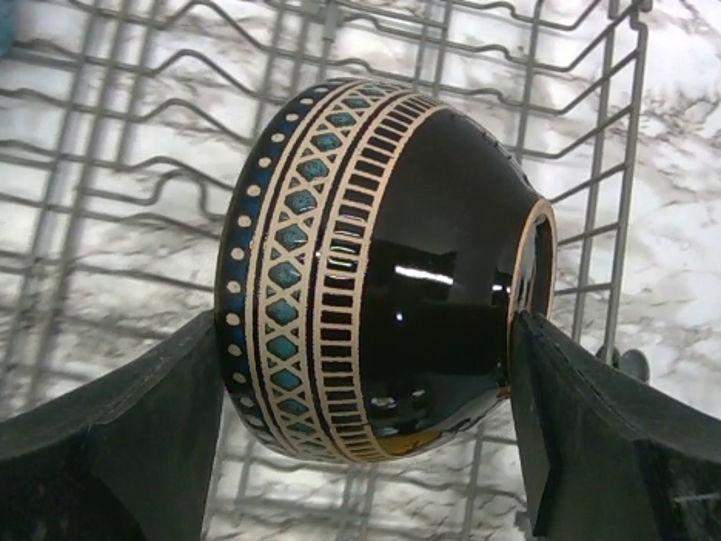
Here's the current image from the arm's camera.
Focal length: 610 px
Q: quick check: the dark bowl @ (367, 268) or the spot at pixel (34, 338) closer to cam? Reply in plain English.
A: For the dark bowl @ (367, 268) versus the spot at pixel (34, 338), closer to the camera is the dark bowl @ (367, 268).
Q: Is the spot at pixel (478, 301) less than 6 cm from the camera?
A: no
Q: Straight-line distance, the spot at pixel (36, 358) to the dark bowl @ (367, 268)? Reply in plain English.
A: As the crow flies, the spot at pixel (36, 358) to the dark bowl @ (367, 268) is 27 cm.
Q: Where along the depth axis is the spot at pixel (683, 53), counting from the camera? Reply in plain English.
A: The spot at pixel (683, 53) is at a depth of 40 cm.
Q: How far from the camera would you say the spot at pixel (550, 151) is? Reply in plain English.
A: From the lens, the spot at pixel (550, 151) is about 38 cm away.
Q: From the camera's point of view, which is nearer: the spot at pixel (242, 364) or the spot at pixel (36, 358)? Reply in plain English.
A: In the depth comparison of the spot at pixel (242, 364) and the spot at pixel (36, 358), the closer one is the spot at pixel (242, 364).
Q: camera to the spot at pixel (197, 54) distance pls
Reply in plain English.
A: From the look of it, the spot at pixel (197, 54) is 32 cm from the camera.
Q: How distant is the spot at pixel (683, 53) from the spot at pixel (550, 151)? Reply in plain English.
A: distance from the spot at pixel (550, 151) to the spot at pixel (683, 53) is roughly 13 cm
